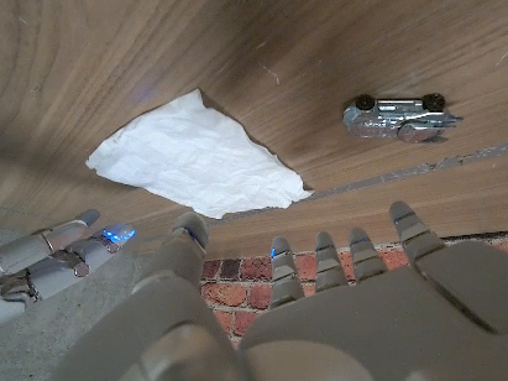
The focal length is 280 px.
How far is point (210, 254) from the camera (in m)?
0.769
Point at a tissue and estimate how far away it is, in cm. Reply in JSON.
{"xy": [194, 157], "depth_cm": 26.7}
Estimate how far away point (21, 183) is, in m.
0.371
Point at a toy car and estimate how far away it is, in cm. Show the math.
Location: (399, 115)
Edges: (344, 119), (461, 117)
Size in pixels = sqrt((461 - 344)^2 + (119 - 117)^2) = 117 px
Actual size ≈ 7.5 cm
Distance = focal length * actual size / size in pixels = 280 * 7.5 / 117 = 17.9 cm
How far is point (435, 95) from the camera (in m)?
0.182
